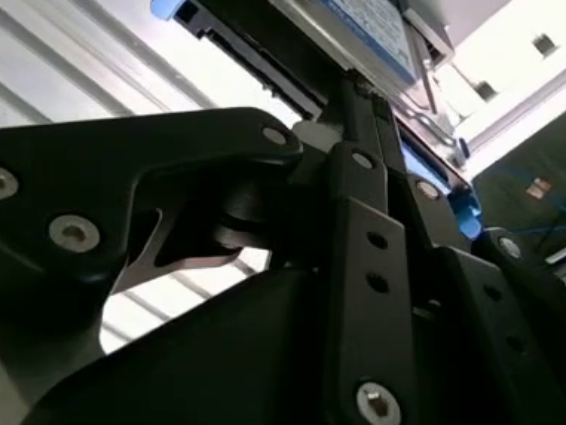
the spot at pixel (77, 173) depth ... 3 in.
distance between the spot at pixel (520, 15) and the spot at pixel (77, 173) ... 11 in.
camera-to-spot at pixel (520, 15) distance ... 12 in.
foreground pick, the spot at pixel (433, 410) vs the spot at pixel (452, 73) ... The spot at pixel (433, 410).
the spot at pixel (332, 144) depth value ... 5 in.
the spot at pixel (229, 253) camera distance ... 4 in.
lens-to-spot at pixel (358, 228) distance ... 4 in.
